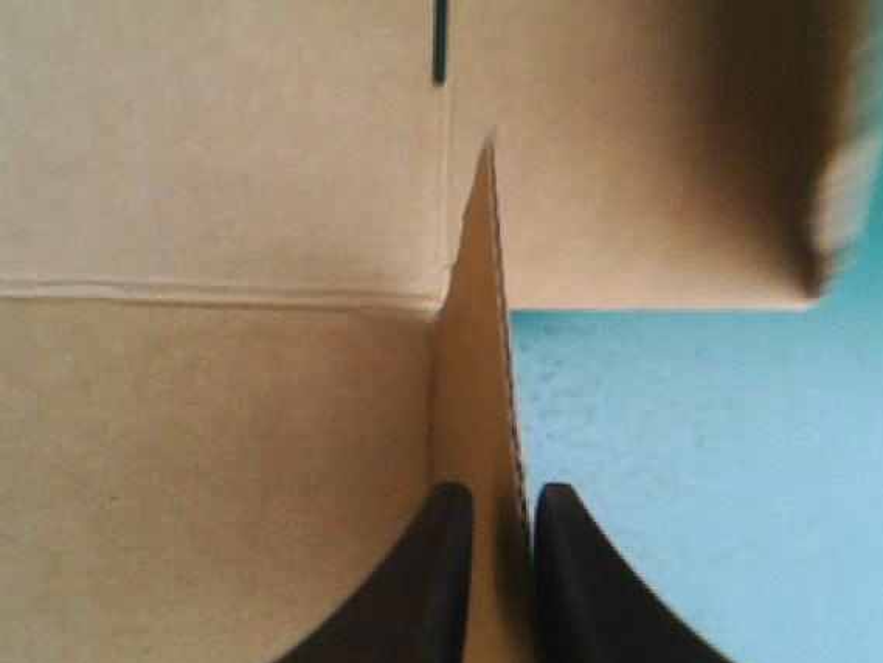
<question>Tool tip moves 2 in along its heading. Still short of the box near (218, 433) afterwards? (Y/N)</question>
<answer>Y.</answer>
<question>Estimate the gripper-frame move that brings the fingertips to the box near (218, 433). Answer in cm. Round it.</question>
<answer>left: 8 / down: 3 / forward: 9</answer>
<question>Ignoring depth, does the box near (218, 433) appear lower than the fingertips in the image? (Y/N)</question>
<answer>N.</answer>
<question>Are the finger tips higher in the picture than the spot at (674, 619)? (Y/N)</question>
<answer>Y.</answer>
